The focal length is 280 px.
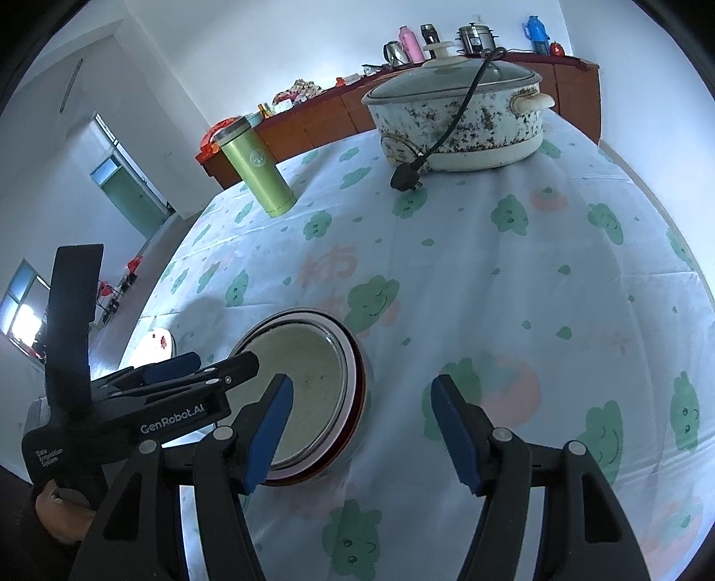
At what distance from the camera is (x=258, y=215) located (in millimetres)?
493

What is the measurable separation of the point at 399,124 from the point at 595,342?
334mm

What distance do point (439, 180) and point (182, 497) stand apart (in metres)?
0.51

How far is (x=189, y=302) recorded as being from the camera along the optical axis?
1.370 ft

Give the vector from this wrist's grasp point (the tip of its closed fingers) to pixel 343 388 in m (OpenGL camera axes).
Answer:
(-0.010, -0.008, -0.018)

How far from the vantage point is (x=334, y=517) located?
16.0 centimetres

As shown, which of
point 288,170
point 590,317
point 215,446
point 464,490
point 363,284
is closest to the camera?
point 215,446

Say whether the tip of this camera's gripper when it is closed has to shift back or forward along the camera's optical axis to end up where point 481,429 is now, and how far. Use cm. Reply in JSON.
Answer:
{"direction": "back", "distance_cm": 5.1}

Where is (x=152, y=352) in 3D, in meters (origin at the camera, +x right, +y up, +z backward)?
(-0.327, -0.070, -0.336)

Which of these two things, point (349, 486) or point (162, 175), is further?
point (162, 175)

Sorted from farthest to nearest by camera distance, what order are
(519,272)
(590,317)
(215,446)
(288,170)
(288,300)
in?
1. (288,170)
2. (288,300)
3. (519,272)
4. (590,317)
5. (215,446)

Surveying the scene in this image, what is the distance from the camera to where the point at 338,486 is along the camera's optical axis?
0.17 metres

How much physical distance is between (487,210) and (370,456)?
0.894 ft

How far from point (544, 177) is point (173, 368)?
466 mm

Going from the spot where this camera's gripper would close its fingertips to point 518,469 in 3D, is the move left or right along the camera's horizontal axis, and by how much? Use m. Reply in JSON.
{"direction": "right", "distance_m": 0.043}

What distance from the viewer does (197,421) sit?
108 millimetres

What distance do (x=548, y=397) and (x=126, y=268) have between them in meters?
5.89

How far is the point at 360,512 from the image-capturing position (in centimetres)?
15.7

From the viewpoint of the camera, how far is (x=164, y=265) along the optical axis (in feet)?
10.09

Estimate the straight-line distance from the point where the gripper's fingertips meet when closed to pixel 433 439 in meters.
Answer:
0.09

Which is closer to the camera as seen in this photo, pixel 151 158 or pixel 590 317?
pixel 590 317

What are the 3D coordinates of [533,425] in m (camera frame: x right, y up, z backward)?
(0.118, -0.080, -0.148)

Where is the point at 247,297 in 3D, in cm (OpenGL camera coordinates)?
(-15.2, 1.4, -34.7)

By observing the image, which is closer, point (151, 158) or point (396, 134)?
point (396, 134)

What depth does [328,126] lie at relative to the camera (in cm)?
186.5

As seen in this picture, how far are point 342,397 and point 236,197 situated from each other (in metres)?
0.68

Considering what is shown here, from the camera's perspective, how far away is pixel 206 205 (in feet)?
10.58
